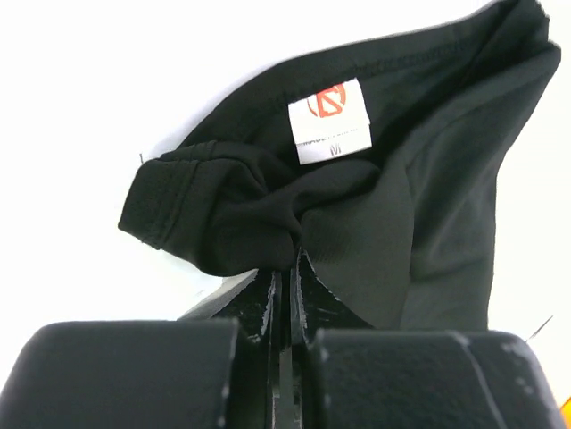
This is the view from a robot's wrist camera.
**Give me the range from the camera to the white size label at <329, 121>. Answer in centimetres. Just the number.**
13.2

**What's the distance from my viewpoint to point <514, 222> in centimetres? Just the number.**
23.9

**depth from camera for point <431, 286>
Answer in centimetres. Just the number.**
20.2

**Tell me the distance between point <388, 294> and the white size label at <329, 121>. Answer in centimetres. Just the number.**
8.9

**quick check: point <388, 294> or point <158, 280> closer to cam?**
point <158, 280>

**For this image, determine the depth of point <285, 165>. Answer in centimetres. Just the number.**
13.0

